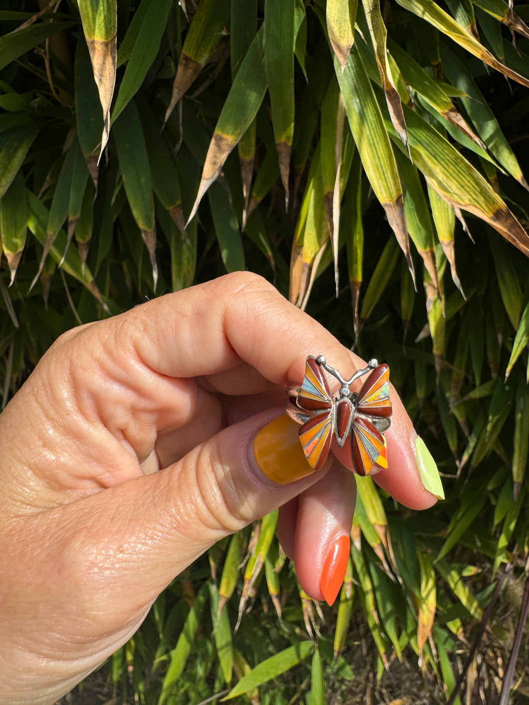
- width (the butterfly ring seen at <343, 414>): 2.2 cm
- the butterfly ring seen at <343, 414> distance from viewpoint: 17.2 cm
